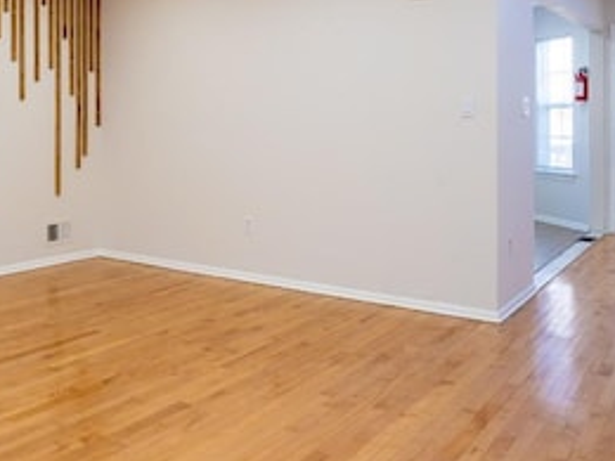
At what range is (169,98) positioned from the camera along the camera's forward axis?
20.3 feet

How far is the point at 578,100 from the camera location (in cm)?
894

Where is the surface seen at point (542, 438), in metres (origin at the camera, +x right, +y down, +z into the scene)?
(0.89, 0.81, 3.36)

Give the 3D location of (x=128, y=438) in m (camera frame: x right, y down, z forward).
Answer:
(-0.74, 0.84, 2.95)

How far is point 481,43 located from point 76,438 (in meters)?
3.48

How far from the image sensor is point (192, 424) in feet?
10.3

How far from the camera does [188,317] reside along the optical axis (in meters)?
4.78

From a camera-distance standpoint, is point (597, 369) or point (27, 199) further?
point (27, 199)

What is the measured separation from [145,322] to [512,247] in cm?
250

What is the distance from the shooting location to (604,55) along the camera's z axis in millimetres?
8895

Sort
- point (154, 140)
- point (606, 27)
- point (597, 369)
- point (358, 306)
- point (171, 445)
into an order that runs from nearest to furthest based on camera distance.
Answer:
point (171, 445) → point (597, 369) → point (358, 306) → point (154, 140) → point (606, 27)

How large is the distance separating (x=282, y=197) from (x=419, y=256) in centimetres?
113

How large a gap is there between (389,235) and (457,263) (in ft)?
1.58

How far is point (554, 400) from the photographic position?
12.5 feet

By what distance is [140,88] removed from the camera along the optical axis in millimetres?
6322

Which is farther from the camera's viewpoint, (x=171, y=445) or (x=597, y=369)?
(x=597, y=369)

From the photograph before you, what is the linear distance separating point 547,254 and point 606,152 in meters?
2.08

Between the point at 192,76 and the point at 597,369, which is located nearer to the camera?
the point at 597,369

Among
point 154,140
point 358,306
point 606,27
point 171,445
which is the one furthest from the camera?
point 606,27

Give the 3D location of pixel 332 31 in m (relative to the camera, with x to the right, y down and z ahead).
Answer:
(0.17, -1.49, 5.34)

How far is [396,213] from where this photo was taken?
208 inches

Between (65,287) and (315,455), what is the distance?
3.11 m

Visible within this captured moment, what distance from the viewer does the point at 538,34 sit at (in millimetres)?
9333
